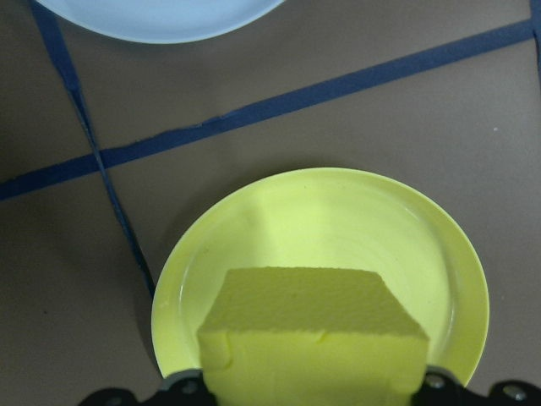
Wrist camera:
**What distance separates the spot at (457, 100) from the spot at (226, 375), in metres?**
0.20 m

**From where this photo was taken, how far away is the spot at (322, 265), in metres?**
0.25 m

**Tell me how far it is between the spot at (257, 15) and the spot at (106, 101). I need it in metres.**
0.10 m

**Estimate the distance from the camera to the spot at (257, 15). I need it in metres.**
0.20 m

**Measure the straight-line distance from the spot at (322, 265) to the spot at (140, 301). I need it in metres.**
0.12 m

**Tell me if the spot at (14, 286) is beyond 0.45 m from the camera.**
No

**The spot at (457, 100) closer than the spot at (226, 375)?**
No

